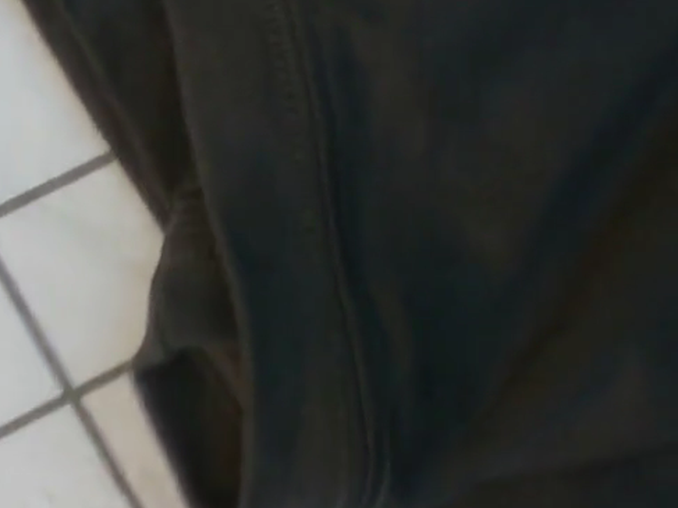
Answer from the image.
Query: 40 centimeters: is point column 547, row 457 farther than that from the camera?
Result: no
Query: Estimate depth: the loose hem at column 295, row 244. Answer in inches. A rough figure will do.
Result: Around 9 inches.
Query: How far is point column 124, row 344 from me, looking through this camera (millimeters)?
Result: Roughly 252 millimeters from the viewpoint.
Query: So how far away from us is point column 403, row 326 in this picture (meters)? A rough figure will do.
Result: 0.22 meters, roughly.
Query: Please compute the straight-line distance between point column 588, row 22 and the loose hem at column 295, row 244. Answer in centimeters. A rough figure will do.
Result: Just about 6 centimeters.
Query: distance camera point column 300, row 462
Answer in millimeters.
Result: Point column 300, row 462 sits about 213 millimeters away.
